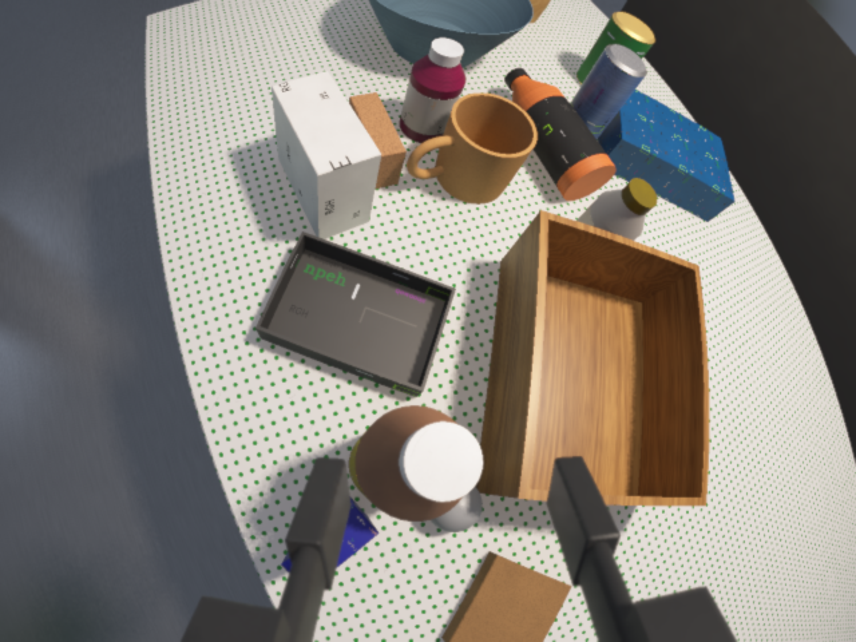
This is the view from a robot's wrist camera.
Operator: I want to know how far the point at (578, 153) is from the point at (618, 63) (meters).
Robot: ~0.11 metres
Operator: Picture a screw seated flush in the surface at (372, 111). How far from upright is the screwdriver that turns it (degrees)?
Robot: ~0 degrees
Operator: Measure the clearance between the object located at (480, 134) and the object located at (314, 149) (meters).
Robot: ~0.04 metres
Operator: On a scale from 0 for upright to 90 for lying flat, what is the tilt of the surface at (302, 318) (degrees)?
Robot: ~90 degrees
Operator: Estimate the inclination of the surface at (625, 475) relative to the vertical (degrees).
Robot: ~90 degrees
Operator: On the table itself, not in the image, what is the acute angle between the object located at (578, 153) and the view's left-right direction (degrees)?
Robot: ~66 degrees
